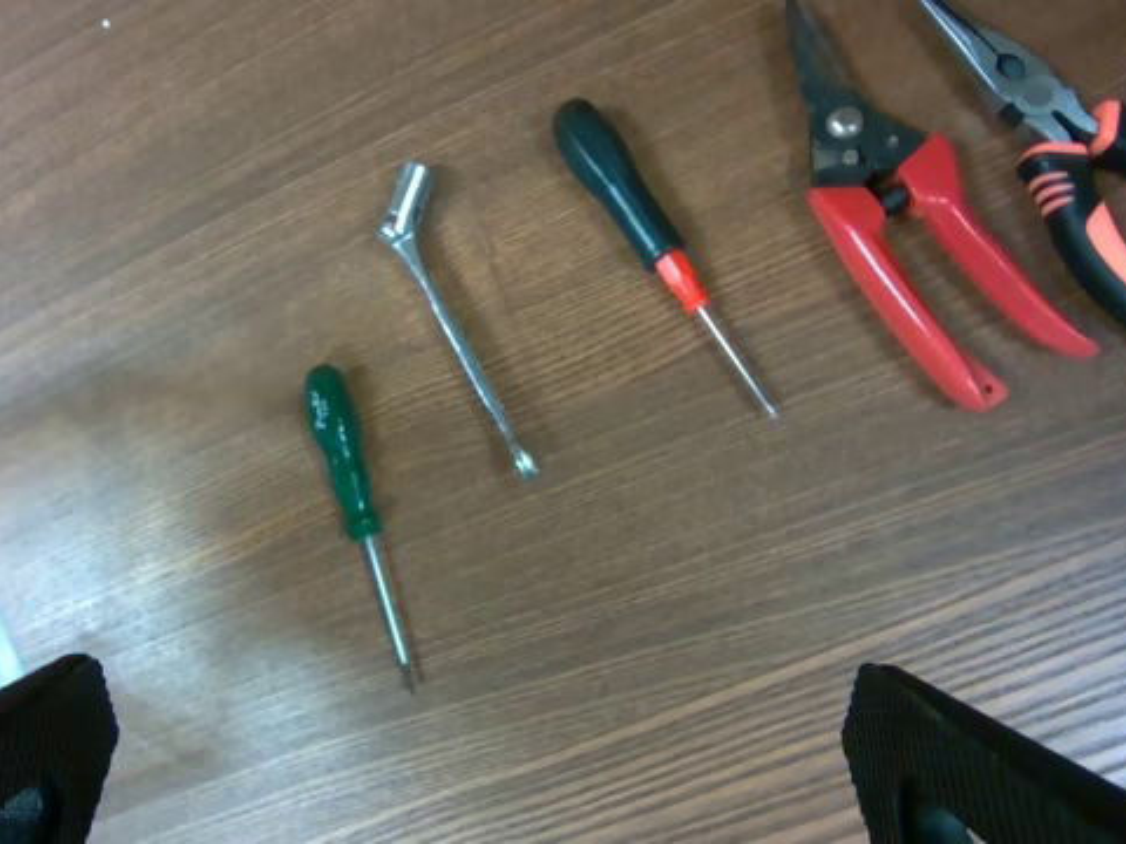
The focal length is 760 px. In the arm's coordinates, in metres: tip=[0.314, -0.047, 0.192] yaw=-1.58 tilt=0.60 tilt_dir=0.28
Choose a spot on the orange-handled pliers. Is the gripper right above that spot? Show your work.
Orange-handled pliers: at (1108, 139)
Where the gripper would land: (584, 586)
Gap right in the image ≈ 0.185 m
Gap up in the image ≈ 0.155 m
Image right, in the arm's axes = (cos(yaw), sin(yaw)) = (cos(-1.58), sin(-1.58)) = (-0.009, -1.000)
Image up, in the arm's axes = (-sin(yaw), cos(yaw)) = (1.000, -0.009)
Move = gap right × image right + gap up × image up = 0.185 × (-0.009, -1.000) + 0.155 × (1.000, -0.009) = (0.153, -0.186) m
Goal = tip + move = (0.314, -0.047) + (0.153, -0.186) = (0.467, -0.233) m
Length of the move = √(0.153² + (-0.186)²) = 0.241 m
Lined up (within 0.02 m)? 0.241 ≥ 0.02, so no
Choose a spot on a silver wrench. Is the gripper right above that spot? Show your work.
Silver wrench: at (409, 198)
Where the gripper would land: (584, 586)
Gap right in the image ≈ -0.068 m
Gap up in the image ≈ 0.158 m
Image right, in the arm's axes = (cos(yaw), sin(yaw)) = (cos(-1.58), sin(-1.58)) = (-0.009, -1.000)
Image up, in the arm's axes = (-sin(yaw), cos(yaw)) = (1.000, -0.009)
Move = gap right × image right + gap up × image up = -0.068 × (-0.009, -1.000) + 0.158 × (1.000, -0.009) = (0.159, 0.067) m
Goal = tip + move = (0.314, -0.047) + (0.159, 0.067) = (0.473, 0.020) m
Length of the move = √(0.159² + 0.067²) = 0.173 m
Lined up (within 0.02 m)? 0.173 ≥ 0.02, so no
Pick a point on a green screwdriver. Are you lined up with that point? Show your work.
Green screwdriver: at (331, 409)
Where the gripper would land: (584, 586)
Gap right in the image ≈ -0.098 m
Gap up in the image ≈ 0.069 m
Image right, in the arm's axes = (cos(yaw), sin(yaw)) = (cos(-1.58), sin(-1.58)) = (-0.009, -1.000)
Image up, in the arm's axes = (-sin(yaw), cos(yaw)) = (1.000, -0.009)
Move = gap right × image right + gap up × image up = -0.098 × (-0.009, -1.000) + 0.069 × (1.000, -0.009) = (0.070, 0.097) m
Goal = tip + move = (0.314, -0.047) + (0.070, 0.097) = (0.384, 0.050) m
Length of the move = √(0.070² + 0.097²) = 0.120 m
Lined up (within 0.02 m)? 0.120 ≥ 0.02, so no
